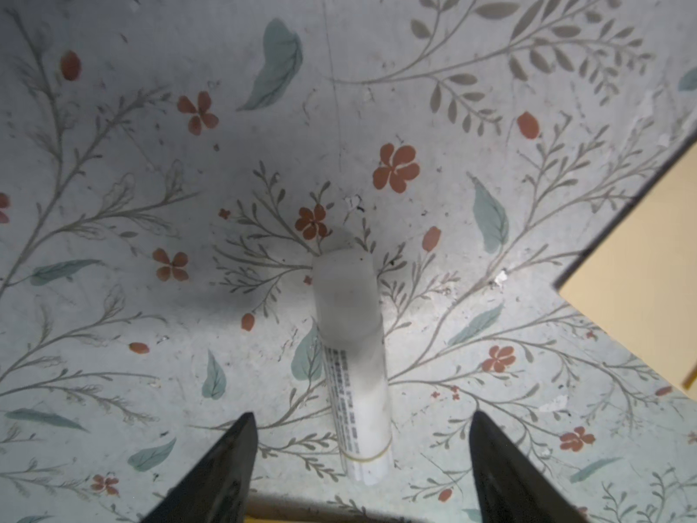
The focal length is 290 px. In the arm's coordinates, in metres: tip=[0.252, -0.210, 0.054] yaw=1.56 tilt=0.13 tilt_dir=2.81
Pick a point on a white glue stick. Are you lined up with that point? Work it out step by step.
White glue stick: at (353, 362)
Where the gripper would land: (357, 391)
Gap right in the picture ≈ -0.001 m
Gap up in the picture ≈ 0.012 m
Picture right, in the arm's axes = (cos(yaw), sin(yaw)) = (cos(1.56), sin(1.56)) = (0.011, 1.000)
Picture up, in the arm's axes = (-sin(yaw), cos(yaw)) = (-1.000, 0.011)
Move = gap right × picture right + gap up × picture up = -0.001 × (0.011, 1.000) + 0.012 × (-1.000, 0.011) = (-0.012, -0.001) m
Target = tip + move = (0.252, -0.210) + (-0.012, -0.001) = (0.240, -0.211) m
Distance to move = √((-0.012)² + (-0.001)²) = 0.012 m
Lined up (within 0.02 m)? 0.012 < 0.02, so yes
